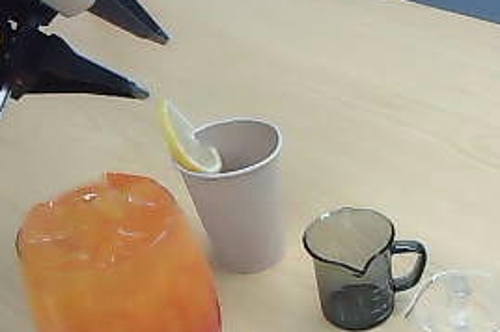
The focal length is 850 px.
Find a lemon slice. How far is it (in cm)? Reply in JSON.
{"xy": [193, 153], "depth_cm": 58.7}
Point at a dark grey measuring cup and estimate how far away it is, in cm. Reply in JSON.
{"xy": [351, 245], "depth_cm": 56.8}
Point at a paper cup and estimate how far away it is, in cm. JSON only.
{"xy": [239, 200], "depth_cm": 59.1}
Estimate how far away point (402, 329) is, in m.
0.559
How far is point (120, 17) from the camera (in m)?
0.560
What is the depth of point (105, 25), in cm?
102.5
